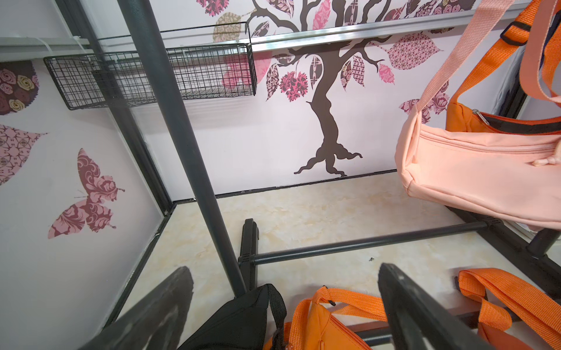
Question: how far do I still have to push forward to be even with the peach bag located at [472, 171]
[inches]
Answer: The peach bag located at [472, 171] is 6.7 in ahead.

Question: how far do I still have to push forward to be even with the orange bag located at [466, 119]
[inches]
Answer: The orange bag located at [466, 119] is 10.0 in ahead.

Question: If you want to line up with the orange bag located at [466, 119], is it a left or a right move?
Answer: Going by the photo, right.

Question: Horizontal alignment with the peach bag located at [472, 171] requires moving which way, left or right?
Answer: That's right.

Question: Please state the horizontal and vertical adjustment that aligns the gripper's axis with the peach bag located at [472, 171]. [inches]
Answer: Aligning the claw with the peach bag located at [472, 171] in the tool frame takes 10.1 in to the right and 1.4 in down.

